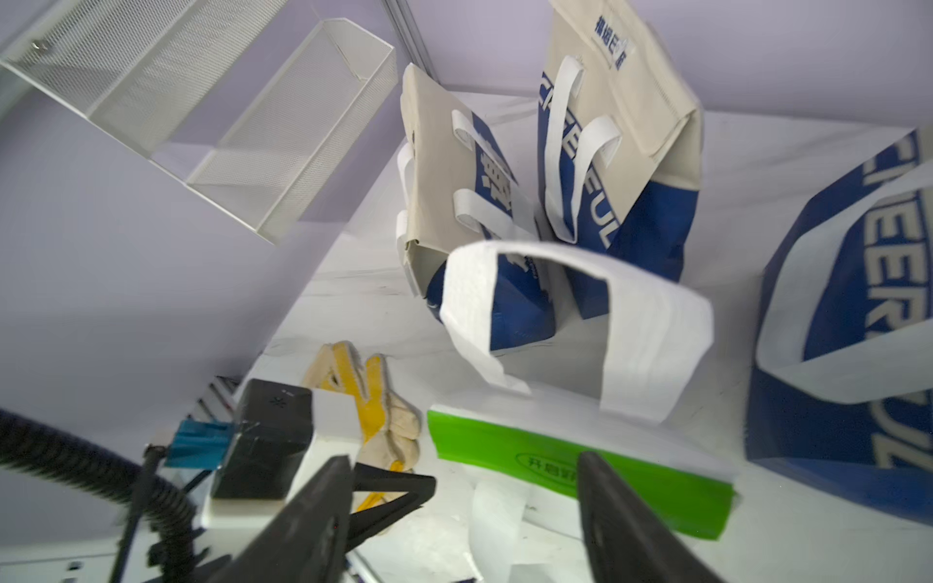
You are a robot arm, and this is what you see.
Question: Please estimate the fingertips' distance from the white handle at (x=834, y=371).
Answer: It's 224 millimeters.

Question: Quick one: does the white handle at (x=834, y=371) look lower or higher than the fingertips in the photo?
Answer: The white handle at (x=834, y=371) is higher in the photo.

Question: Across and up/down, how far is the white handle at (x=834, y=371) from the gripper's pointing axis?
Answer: Shift 206 millimeters right and 33 millimeters down.

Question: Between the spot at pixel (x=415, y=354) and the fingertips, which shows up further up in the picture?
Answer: The spot at pixel (x=415, y=354) is further up in the picture.

